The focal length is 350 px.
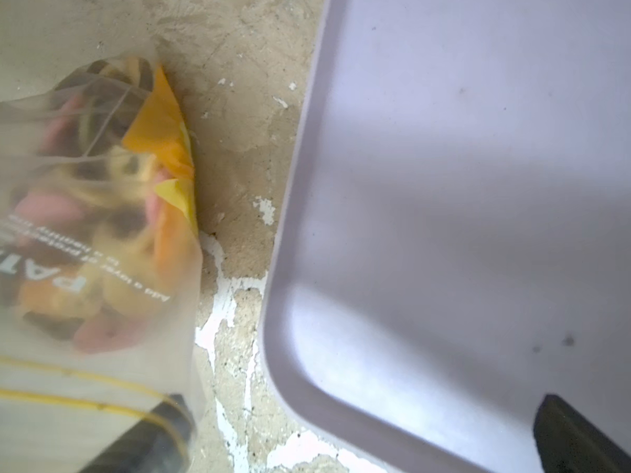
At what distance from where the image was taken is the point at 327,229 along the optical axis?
0.161 m

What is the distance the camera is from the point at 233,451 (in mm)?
187

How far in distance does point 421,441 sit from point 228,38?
0.205m

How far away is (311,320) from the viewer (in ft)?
0.538

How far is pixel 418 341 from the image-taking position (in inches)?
5.49

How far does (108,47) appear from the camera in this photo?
245mm

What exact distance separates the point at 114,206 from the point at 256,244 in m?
0.064

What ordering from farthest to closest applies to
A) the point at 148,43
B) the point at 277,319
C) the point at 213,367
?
the point at 148,43
the point at 213,367
the point at 277,319

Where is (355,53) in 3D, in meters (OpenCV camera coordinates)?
(0.019, -0.078, 0.155)

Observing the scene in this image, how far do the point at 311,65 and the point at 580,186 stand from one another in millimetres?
127

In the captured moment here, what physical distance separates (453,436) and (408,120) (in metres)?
0.118

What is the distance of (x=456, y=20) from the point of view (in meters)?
0.133

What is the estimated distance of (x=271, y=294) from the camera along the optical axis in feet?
0.547

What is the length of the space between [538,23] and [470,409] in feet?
0.451

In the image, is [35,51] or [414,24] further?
[35,51]

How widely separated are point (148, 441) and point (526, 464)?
12.1 cm

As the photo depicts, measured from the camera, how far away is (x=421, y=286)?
13.9cm

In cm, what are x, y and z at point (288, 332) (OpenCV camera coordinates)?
(-1.1, 4.1, 17.0)

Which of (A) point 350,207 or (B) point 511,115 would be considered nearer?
(B) point 511,115

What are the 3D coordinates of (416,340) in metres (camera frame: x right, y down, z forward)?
(0.042, 0.039, 0.140)

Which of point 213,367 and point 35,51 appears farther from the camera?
point 35,51

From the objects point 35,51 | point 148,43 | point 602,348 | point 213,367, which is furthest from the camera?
point 35,51

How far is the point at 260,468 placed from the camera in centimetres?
17.9
